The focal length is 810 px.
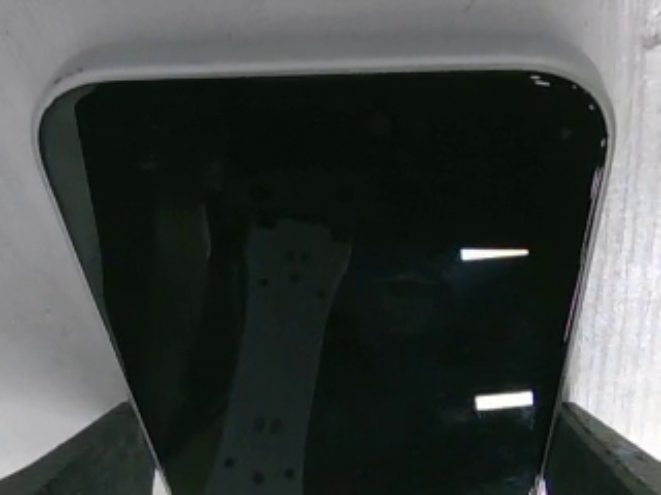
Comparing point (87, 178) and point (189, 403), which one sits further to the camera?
point (189, 403)

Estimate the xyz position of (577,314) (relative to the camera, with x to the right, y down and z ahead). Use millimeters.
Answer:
(38, 10, 122)

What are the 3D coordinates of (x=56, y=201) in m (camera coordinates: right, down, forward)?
(-0.036, -0.006, 0.110)

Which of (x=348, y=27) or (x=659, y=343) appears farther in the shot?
(x=659, y=343)

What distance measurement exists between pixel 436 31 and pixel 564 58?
0.016 metres

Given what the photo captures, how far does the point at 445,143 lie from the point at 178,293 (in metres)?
0.045

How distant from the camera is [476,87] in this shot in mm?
97

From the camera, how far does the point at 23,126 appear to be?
11.2 centimetres

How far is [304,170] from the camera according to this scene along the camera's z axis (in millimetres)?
104

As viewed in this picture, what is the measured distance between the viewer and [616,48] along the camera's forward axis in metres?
0.101

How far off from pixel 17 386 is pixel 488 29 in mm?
103

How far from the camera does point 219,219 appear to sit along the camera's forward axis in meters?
0.110

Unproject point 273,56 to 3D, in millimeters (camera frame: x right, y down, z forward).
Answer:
(-7, -23, 102)

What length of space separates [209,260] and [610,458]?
62 mm

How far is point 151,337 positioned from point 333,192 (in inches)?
1.55

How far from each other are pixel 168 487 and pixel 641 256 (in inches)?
3.70

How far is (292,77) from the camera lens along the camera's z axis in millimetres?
97

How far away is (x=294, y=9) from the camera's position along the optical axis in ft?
0.327

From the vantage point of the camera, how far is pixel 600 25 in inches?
3.91

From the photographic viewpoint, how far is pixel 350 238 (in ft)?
0.364
